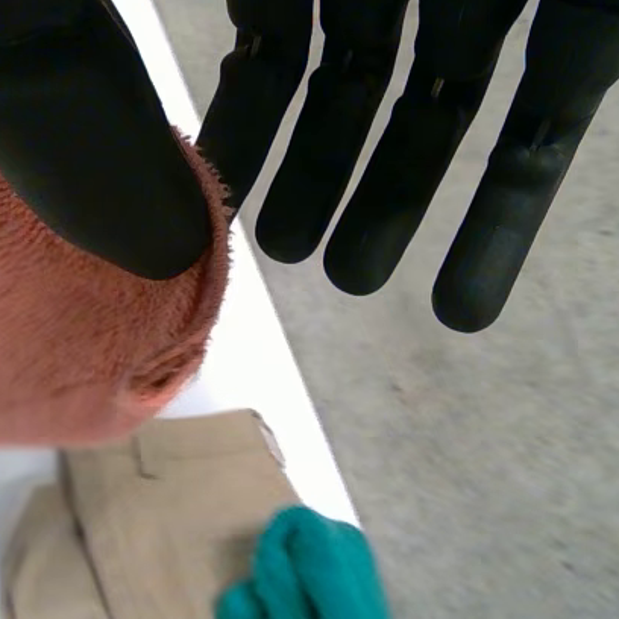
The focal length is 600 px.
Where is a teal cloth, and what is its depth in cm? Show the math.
Pixel: (311, 597)
Edges: (223, 592), (384, 592)
Size in pixels = 384 - 223 = 161 px
Actual size ≈ 8.8 cm
Distance from the camera = focal length × actual size / size in pixels = 600 × 8.8 / 161 = 32.8 cm
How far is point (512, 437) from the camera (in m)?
0.636
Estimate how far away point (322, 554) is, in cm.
31.0
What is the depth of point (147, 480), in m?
0.391
